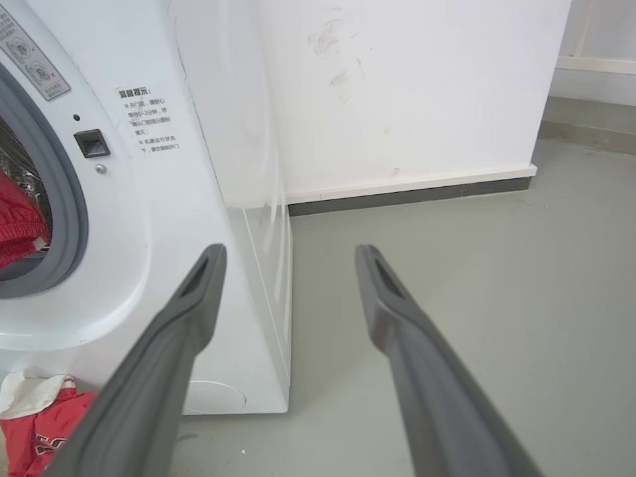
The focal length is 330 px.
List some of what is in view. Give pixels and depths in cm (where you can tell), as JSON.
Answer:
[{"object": "dark strip", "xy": [413, 195], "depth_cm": 97.6}, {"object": "cream rail", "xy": [631, 66], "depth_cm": 114.0}, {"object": "grey band", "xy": [625, 122]}, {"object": "white wall", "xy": [426, 99], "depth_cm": 82.0}]

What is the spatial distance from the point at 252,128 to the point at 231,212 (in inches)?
8.00

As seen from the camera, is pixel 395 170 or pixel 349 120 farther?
pixel 395 170

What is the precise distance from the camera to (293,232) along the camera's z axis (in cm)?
96.1

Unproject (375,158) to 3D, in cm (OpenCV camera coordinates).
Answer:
(15.5, -22.1, 90.9)

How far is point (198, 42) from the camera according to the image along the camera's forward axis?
9.77 inches

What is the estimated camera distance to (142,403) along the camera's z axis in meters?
0.059

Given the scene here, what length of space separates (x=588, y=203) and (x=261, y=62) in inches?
35.52

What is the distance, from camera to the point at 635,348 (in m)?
0.585

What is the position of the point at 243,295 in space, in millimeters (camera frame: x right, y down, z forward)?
(-81, 61, 347)

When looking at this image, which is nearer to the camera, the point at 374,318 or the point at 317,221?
the point at 374,318

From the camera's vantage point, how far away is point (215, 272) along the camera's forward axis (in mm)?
96

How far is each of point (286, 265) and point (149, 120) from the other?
0.489 meters

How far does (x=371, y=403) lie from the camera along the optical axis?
0.555 m

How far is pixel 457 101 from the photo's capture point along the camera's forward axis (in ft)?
2.708

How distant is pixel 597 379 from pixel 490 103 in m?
0.626

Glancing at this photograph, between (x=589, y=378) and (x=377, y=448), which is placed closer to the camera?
(x=377, y=448)

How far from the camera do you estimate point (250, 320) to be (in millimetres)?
373
